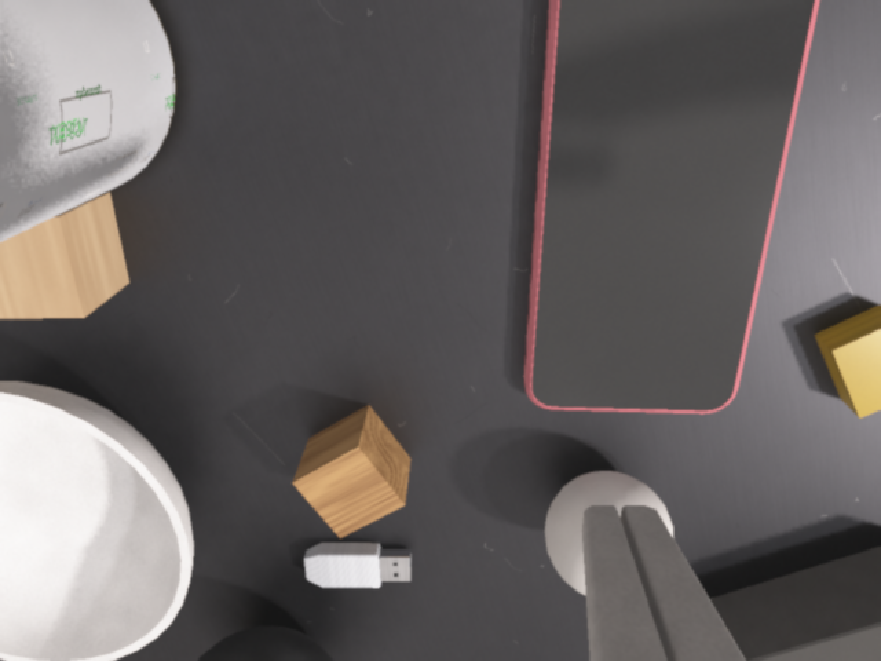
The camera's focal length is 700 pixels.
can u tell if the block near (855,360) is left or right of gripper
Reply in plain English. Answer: Aligning the TCP with the block near (855,360) requires a shift to the right.
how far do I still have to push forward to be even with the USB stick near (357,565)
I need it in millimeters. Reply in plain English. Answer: The fingertips would come level with the USB stick near (357,565) after a forward move of 110 mm.
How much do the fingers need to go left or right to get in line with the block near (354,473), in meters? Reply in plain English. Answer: I need to move sideways to line up with the block near (354,473), and the move is 0.059 m to the left.
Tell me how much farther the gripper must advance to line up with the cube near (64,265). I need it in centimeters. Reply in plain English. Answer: The along-axis distance from the fingertips to the cube near (64,265) works out to 9.2 cm.
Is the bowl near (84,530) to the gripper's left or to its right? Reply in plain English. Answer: In the photo, the bowl near (84,530) is found to the left of the gripper.
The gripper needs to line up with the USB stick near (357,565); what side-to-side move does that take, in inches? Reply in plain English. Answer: The side offset from the fingertips to the USB stick near (357,565) works out to 2.5 in to the left.
